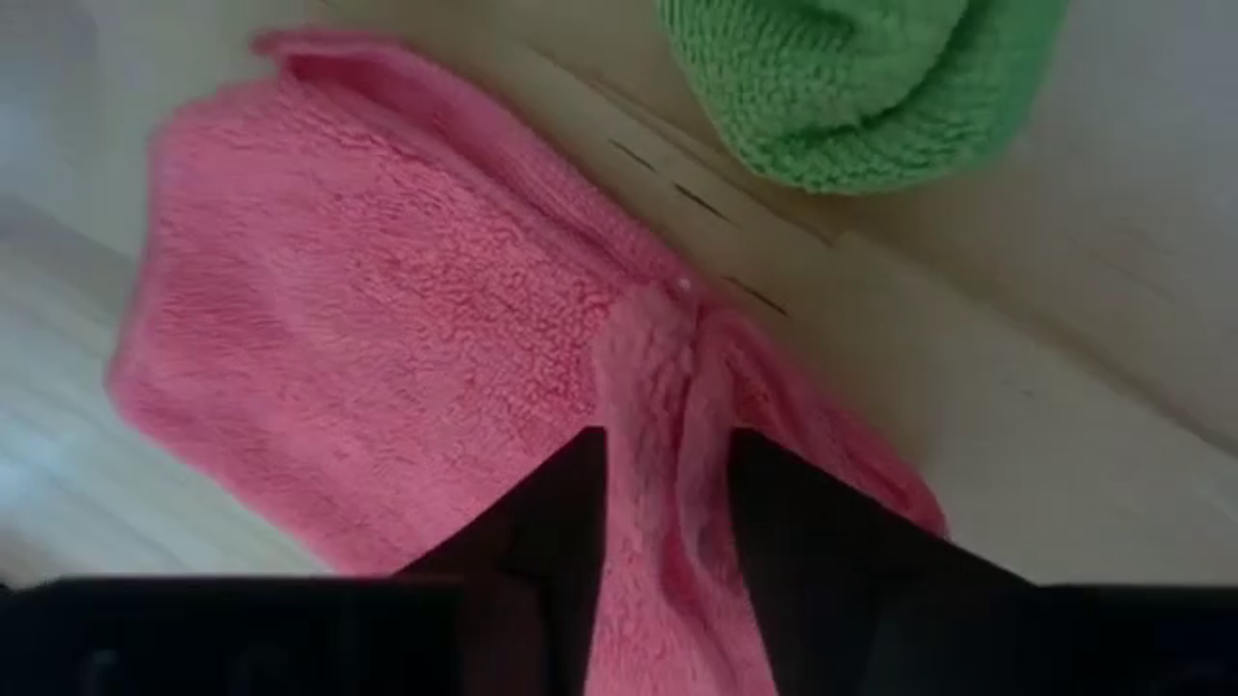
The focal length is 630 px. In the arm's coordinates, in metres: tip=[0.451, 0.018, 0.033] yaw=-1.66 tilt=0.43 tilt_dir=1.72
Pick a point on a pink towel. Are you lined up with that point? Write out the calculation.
Pink towel: at (405, 368)
Spot straight below the gripper: (689, 450)
Error right in the image ≈ -0.076 m
Error up in the image ≈ -0.004 m
Image right, in the arm's axes = (cos(yaw), sin(yaw)) = (cos(-1.66), sin(-1.66)) = (-0.089, -0.996)
Image up, in the arm's axes = (-sin(yaw), cos(yaw)) = (0.996, -0.089)
Move = error right × image right + error up × image up = -0.076 × (-0.089, -0.996) + (-0.004) × (0.996, -0.089) = (0.003, 0.076) m
Goal = tip + move = (0.451, 0.018) + (0.003, 0.076) = (0.454, 0.094) m
Distance to move = √(0.003² + 0.076²) = 0.076 m
Lined up (within 0.02 m)? 0.076 ≥ 0.02, so no
